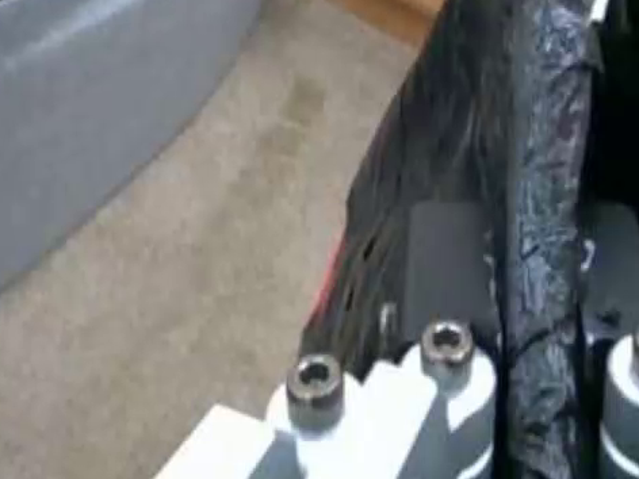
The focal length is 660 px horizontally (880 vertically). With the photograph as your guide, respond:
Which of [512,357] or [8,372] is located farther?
[8,372]

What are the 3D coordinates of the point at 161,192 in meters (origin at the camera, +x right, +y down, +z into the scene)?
(-0.160, -0.038, 0.735)

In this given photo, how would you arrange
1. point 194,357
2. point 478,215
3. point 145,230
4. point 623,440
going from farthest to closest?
point 145,230, point 194,357, point 478,215, point 623,440

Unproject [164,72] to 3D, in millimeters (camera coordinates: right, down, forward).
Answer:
(-151, -127, 699)

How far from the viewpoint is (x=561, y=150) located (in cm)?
9.0

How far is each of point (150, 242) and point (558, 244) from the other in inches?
25.03

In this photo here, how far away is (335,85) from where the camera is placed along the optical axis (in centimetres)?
94.4

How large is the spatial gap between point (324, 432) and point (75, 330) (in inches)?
22.54

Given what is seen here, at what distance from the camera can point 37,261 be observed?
2.108ft

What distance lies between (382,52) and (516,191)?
978 mm

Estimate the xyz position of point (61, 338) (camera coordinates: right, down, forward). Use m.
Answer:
(-0.210, 0.061, 0.607)

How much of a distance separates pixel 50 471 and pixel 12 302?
131 mm

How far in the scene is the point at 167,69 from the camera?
27.60 inches

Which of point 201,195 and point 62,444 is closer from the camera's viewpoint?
point 62,444

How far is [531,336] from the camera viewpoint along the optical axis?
3.25 inches

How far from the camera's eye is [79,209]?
2.174 feet

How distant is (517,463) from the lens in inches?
3.13

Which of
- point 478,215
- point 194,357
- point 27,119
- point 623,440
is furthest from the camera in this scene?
point 194,357

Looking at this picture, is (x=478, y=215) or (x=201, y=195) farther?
(x=201, y=195)

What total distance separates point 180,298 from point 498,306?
595 mm

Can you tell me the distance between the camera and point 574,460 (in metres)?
0.08

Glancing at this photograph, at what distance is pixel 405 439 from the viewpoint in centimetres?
7.0

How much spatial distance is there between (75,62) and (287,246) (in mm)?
256
